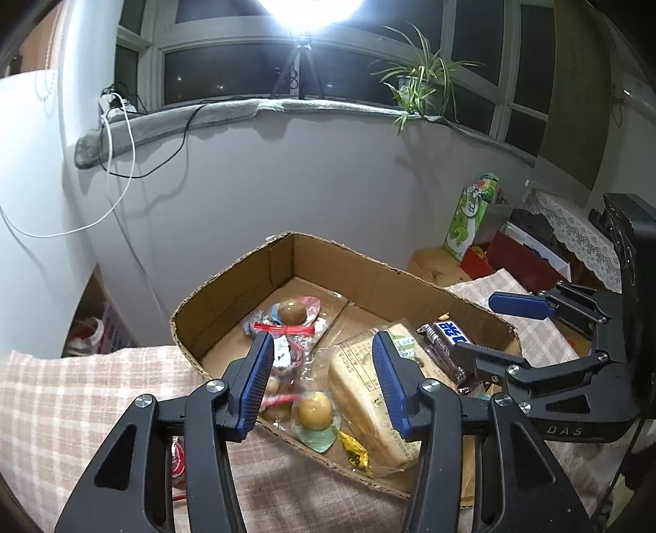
Q: What depth would a depth sensor at the camera report for the green carton near x=471, y=217? No need to be exact.
A: 28 in.
Q: How far is the open cardboard box near x=230, y=287 from me, looking through this camera? No need to be exact.
A: 8 in.
Q: Would the plant near x=417, y=78 be more than 8 in from the camera in this shot?
A: Yes.
Q: Tell me how far into the scene the wrapped bread slab near x=364, y=393 sits, measured from the camera. No need to be exact.
A: 6 in.
Q: quick check: point x=499, y=165 or point x=494, y=359 closer to cam?
A: Point x=494, y=359.
